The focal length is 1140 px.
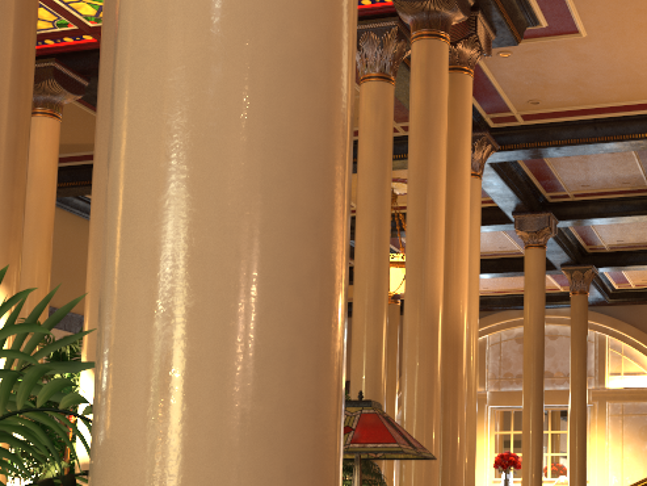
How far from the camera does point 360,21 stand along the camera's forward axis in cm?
1180

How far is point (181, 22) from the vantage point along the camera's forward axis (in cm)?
161

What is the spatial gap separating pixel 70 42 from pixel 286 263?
12455mm

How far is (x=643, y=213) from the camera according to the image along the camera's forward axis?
18.4m

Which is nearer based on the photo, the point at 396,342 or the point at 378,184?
the point at 378,184

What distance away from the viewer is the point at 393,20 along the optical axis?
38.3ft

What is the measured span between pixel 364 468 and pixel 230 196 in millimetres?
8531

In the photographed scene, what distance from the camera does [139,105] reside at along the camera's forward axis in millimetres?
1619

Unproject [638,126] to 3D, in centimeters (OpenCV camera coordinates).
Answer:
(411, -153, 1485)

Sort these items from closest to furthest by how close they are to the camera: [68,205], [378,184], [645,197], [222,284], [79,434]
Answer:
[222,284]
[79,434]
[378,184]
[645,197]
[68,205]

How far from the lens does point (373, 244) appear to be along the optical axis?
37.3ft

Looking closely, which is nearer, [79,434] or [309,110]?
[309,110]

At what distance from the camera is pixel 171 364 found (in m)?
1.50

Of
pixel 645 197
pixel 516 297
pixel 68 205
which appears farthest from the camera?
pixel 516 297

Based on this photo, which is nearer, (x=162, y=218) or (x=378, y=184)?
(x=162, y=218)

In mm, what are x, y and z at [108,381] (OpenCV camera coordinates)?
(-282, 188, 1563)

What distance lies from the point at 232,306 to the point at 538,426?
55.5ft

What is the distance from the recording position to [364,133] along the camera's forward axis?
1169 centimetres

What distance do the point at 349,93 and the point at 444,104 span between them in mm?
9036

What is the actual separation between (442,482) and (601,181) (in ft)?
28.0

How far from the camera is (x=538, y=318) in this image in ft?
59.7

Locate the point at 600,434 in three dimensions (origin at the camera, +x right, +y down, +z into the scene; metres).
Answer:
(6.51, 4.41, 25.75)

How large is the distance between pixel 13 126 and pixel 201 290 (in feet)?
16.4
